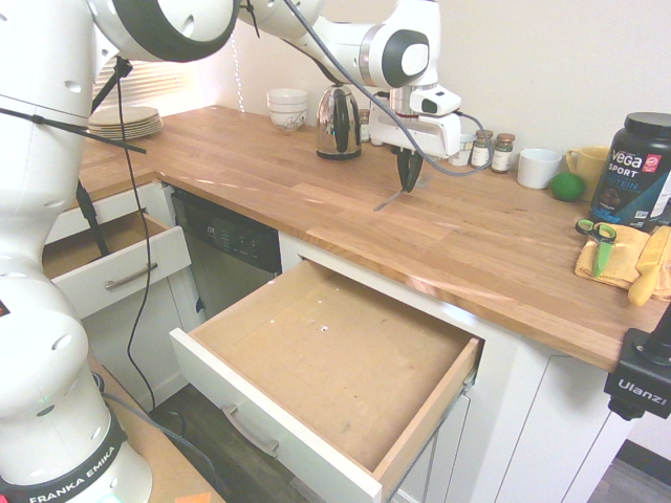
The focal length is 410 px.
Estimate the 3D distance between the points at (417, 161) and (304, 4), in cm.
42.0
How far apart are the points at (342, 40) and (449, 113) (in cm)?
22.2
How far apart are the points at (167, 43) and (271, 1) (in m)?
0.166
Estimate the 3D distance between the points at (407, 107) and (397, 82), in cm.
9.4
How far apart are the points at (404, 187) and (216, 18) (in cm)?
57.7
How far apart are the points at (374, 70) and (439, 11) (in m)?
0.160
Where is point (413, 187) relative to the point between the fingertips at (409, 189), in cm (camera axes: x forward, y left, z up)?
-0.9, -0.7, 0.3
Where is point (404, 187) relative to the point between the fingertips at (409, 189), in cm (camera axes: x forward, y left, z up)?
-0.7, 1.2, 0.3
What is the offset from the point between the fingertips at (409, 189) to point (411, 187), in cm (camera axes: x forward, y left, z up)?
-1.6, -0.1, 0.2
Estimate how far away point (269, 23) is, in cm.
46.8
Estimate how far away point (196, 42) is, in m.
0.342
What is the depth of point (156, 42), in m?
0.333
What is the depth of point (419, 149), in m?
0.783
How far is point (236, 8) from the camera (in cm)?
36.1
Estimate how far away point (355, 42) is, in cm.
64.4
